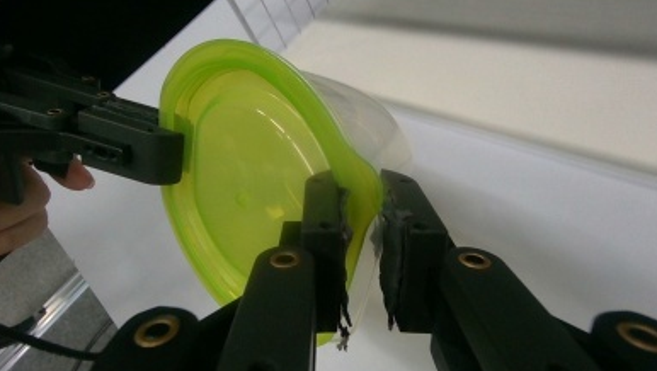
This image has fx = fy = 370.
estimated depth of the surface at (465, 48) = 11.6 in
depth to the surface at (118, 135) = 5.6 in
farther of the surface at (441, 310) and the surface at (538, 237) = The surface at (538, 237)
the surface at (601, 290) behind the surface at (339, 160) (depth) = 3.5 in
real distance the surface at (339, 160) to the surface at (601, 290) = 6.8 in
